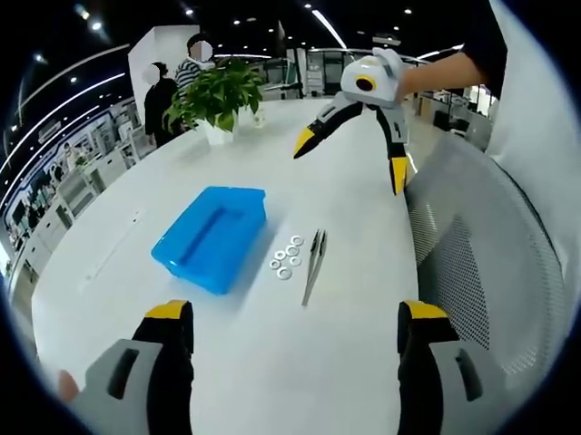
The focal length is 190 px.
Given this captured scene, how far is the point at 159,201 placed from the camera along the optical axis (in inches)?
16.24

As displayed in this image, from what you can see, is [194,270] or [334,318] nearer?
[334,318]

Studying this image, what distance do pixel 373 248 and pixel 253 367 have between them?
0.219 meters

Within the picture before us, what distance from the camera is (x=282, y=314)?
0.199 m

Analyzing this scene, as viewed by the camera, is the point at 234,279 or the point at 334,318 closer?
the point at 334,318

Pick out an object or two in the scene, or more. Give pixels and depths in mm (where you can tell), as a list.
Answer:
- potted green plant [217,96]: 458 mm
- grey mesh chair [487,264]
- blue plastic container [210,236]: 300 mm

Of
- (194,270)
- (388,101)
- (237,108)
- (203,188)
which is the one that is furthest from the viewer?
(237,108)

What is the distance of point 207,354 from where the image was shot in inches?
6.25

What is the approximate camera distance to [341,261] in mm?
247

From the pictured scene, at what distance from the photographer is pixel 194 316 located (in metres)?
0.196

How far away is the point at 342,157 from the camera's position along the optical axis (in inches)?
19.01

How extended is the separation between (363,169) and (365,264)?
10.55 inches

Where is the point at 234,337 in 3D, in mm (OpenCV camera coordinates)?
(-67, 135, 177)

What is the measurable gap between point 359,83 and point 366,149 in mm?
353

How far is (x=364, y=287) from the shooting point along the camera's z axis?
8.39 inches

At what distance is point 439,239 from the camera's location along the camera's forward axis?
9.43 inches

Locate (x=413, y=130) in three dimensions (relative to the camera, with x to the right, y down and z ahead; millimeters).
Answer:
(2571, -1894, 3223)

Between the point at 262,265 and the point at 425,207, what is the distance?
0.307 m
